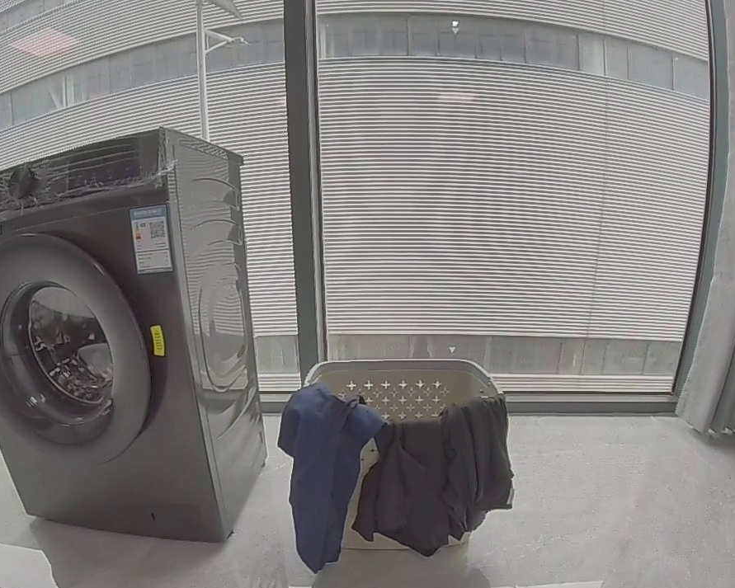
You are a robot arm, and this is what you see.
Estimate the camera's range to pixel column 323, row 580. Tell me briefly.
I'd say 0.71 meters.
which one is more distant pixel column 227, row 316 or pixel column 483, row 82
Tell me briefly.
The more distant is pixel column 483, row 82.
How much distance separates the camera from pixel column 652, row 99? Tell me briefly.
1.38 meters from the camera.
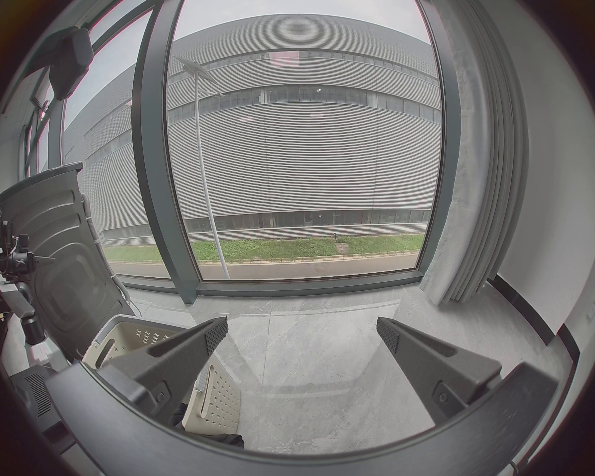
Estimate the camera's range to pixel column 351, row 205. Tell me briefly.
I'd say 0.76 meters.
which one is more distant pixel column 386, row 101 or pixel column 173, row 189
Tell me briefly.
The more distant is pixel column 173, row 189.
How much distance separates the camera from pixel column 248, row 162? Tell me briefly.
0.66 meters from the camera.
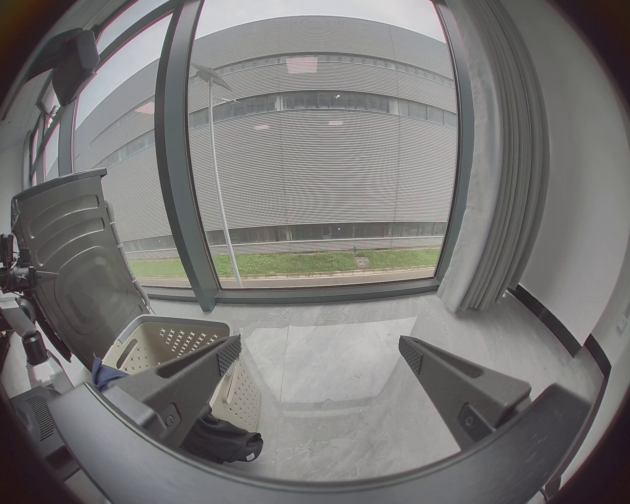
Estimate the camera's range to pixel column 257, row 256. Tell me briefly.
I'd say 0.91 meters.
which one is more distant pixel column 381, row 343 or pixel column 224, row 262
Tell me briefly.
The more distant is pixel column 224, row 262.
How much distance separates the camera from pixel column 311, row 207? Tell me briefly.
0.82 meters from the camera.
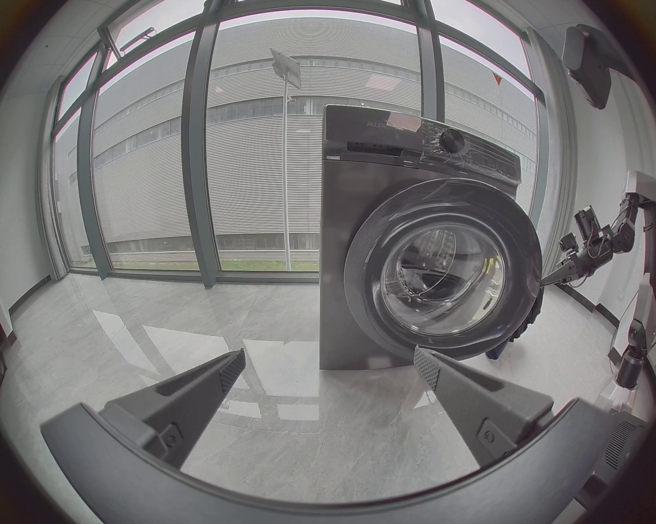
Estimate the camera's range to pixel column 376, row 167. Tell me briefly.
I'd say 0.35 meters.
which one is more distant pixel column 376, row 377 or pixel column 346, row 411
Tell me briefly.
The more distant is pixel column 376, row 377.
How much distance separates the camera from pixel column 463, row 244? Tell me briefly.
0.43 meters from the camera.
